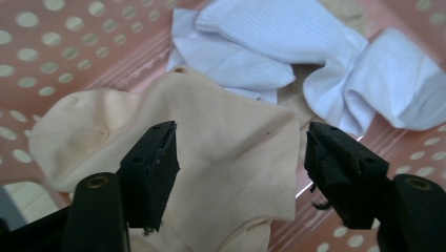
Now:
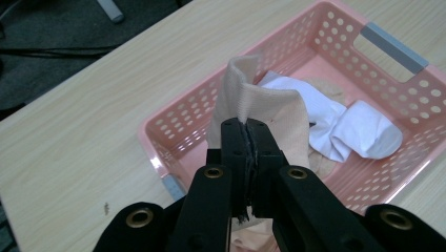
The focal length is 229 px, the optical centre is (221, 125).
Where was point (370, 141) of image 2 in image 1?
[406, 98]
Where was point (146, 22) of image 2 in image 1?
out of view
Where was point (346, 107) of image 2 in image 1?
[368, 40]
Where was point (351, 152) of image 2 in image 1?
[375, 118]
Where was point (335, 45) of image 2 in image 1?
out of view
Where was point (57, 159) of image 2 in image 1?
out of view
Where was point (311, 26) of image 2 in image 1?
out of view
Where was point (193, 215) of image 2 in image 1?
on the gripper
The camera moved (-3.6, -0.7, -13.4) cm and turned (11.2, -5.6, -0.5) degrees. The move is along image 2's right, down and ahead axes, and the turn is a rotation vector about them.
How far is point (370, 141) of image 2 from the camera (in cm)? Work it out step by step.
In image 1: (406, 98)
Lens distortion: small
With the camera's turn undone = (406, 98) rotated by (-11.2, 5.6, 0.5) degrees = (446, 144)
Shift in x = 446 − 370 = 76 px
Pixels from centre = 446 − 221 = 225 px
Depth = (focal length × move right − pixels from centre × move ahead) / shift = (229 × (-3.6) − 225 × (-13.4)) / 76 = (-824.4 − (-3015)) / 76 = 2190.6 / 76 = 28.8 cm
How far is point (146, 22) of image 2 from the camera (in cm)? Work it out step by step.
In image 1: out of view, so can't triangulate
Depth ≈ 123.5 cm
